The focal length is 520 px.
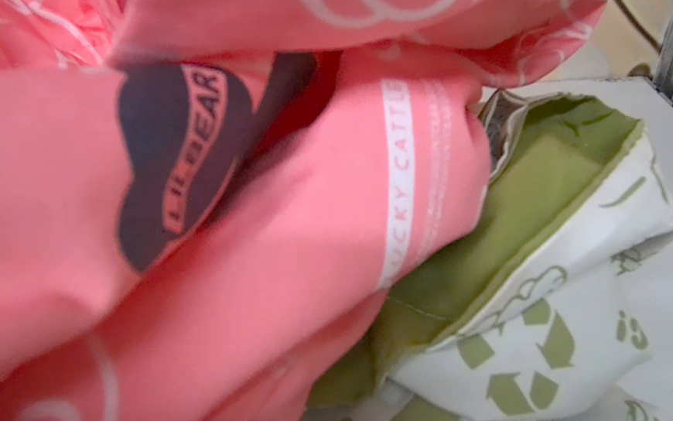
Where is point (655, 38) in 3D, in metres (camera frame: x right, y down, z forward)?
(0.271, -0.135, 0.448)

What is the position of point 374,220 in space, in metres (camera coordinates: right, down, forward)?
(0.006, 0.002, 0.084)

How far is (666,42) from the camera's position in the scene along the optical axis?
0.447 metres

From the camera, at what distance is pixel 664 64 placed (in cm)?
45.4

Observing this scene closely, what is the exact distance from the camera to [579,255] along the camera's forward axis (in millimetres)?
122

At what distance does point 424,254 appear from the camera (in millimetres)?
89

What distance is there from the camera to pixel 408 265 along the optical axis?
89 mm

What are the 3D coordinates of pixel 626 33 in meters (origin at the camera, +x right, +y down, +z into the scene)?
(0.244, -0.137, 0.445)

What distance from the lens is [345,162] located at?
3.33 inches

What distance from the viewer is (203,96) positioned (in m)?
0.071

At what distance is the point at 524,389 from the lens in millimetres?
124

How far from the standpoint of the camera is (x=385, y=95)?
0.291 feet

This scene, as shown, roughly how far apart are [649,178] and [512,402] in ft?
0.201
